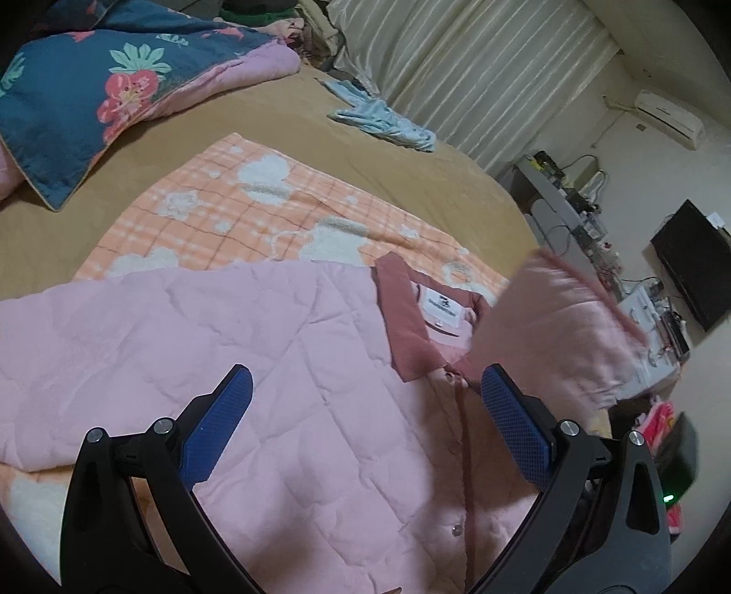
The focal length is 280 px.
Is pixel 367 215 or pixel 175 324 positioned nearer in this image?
pixel 175 324

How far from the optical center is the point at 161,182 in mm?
307

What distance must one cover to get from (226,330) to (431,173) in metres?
0.84

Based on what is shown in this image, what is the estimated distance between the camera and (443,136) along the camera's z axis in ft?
7.42

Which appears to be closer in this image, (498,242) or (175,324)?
(175,324)

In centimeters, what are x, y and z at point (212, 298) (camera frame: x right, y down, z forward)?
(-13.7, 0.7, 22.6)

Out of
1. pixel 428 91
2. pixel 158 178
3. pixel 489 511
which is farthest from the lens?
pixel 428 91

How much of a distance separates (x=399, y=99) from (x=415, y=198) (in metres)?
2.01

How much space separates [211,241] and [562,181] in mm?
3010

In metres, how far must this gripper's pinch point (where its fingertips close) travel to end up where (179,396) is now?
0.14

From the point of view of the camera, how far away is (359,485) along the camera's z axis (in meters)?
0.20

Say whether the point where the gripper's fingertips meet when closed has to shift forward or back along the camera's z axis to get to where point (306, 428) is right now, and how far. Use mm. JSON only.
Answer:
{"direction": "forward", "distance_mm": 80}

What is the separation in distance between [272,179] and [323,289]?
233 millimetres

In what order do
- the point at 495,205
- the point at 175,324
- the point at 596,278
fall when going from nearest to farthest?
the point at 175,324 → the point at 495,205 → the point at 596,278

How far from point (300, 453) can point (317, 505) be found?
4.7 cm

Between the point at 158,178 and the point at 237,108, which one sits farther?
the point at 237,108

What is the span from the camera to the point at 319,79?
3.327 feet

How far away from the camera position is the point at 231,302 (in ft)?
0.77

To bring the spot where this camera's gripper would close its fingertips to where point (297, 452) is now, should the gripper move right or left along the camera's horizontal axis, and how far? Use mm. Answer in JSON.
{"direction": "left", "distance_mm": 53}

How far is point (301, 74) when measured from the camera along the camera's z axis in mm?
983

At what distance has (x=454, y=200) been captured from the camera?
0.80 metres

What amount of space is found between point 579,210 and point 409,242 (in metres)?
2.26

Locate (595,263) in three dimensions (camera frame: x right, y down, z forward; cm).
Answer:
(163.7, -19.4, 150.2)

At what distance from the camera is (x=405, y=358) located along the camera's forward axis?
313 millimetres

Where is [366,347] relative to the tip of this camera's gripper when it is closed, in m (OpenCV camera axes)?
(0.001, 0.025, 0.167)

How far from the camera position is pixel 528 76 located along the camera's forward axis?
163.6 centimetres

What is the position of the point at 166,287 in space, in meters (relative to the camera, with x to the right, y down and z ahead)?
(-0.178, -0.004, 0.208)
